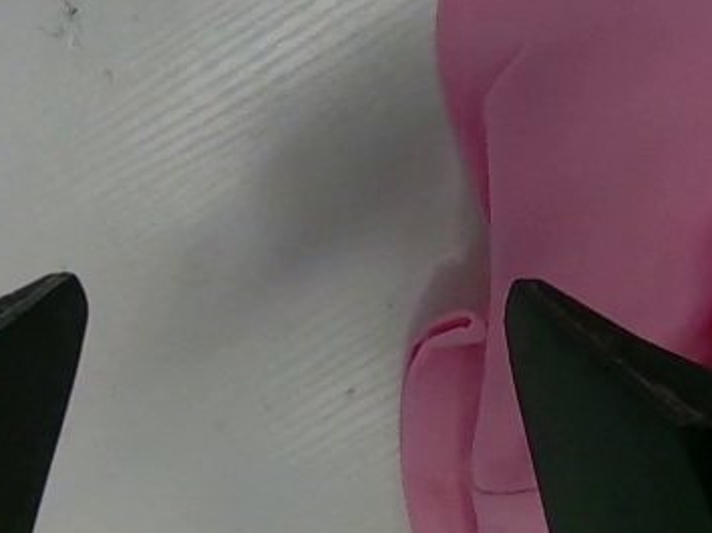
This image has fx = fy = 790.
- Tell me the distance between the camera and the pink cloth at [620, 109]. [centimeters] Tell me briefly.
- The depth is 22.0 cm.
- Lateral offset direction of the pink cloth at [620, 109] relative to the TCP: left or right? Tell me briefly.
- Right, that's it.
